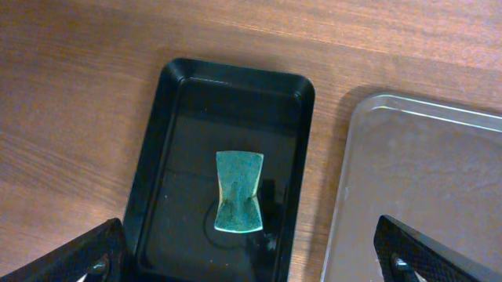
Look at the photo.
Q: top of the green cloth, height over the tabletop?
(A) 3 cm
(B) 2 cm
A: (A)
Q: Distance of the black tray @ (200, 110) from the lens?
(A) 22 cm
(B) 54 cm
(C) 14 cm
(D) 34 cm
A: (D)
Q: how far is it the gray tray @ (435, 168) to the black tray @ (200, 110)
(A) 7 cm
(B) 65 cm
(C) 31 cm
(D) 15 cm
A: (C)
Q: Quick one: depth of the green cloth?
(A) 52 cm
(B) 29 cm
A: (B)
